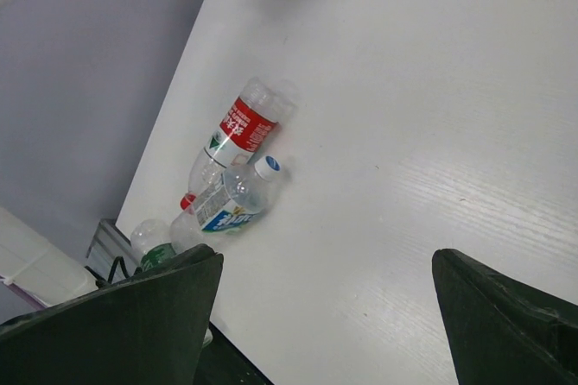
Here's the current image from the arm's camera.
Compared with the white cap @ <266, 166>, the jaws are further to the right in the image.
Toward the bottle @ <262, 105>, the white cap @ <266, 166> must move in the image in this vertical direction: up.
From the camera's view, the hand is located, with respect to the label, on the right.
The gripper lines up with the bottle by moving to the left.
